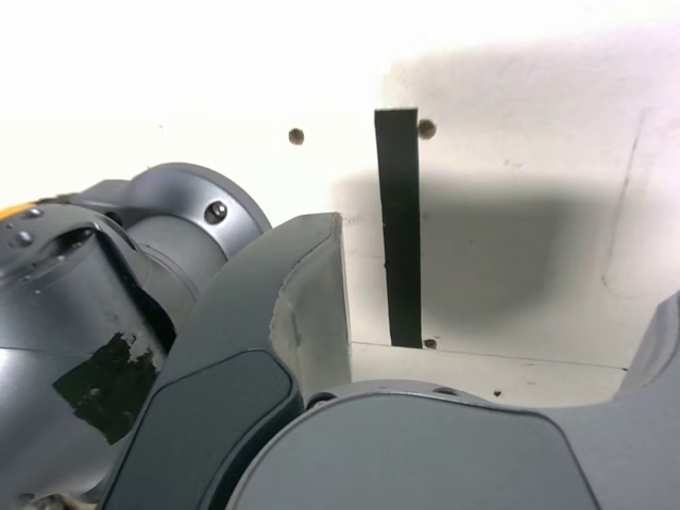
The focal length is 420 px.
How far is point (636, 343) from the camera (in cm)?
22.7
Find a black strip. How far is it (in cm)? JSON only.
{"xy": [400, 224], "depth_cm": 22.3}
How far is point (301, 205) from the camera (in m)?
0.231
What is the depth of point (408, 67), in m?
0.181
